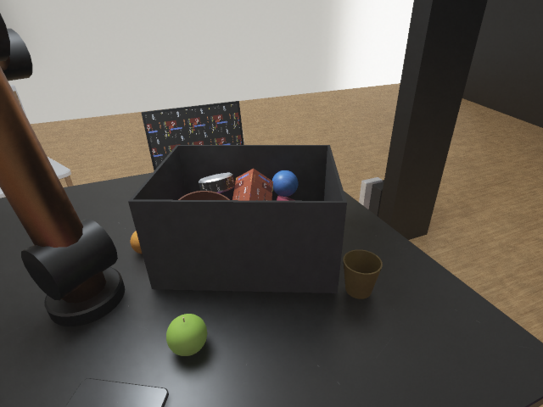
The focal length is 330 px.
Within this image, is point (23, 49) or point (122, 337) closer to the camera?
point (122, 337)

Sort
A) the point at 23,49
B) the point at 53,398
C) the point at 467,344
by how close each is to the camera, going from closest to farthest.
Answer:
the point at 53,398 < the point at 467,344 < the point at 23,49

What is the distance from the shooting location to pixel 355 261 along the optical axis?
2.332 feet

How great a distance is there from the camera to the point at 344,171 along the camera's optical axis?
9.023 ft

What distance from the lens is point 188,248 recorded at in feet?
2.167

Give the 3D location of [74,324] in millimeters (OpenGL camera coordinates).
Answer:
(-376, -230, -632)

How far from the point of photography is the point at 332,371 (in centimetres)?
54.8

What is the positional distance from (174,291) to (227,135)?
2.419 ft

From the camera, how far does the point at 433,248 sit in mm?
1847

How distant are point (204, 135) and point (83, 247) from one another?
0.735 m

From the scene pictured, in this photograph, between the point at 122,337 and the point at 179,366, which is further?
the point at 122,337

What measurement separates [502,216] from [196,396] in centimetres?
225.7

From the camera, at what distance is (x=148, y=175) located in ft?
4.075

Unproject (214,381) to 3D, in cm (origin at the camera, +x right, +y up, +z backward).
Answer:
(-9.3, -28.8, -53.9)

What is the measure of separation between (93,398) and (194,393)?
0.153 m

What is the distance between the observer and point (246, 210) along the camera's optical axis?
0.610 m

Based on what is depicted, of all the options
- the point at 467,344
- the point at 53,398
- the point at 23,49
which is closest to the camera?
the point at 53,398

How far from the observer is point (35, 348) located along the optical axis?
0.600m

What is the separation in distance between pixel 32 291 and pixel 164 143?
0.650 metres

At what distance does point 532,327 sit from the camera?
4.508 feet

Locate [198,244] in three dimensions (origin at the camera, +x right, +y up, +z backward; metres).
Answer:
(-0.143, -0.081, -0.655)

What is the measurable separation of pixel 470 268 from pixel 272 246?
4.850 ft
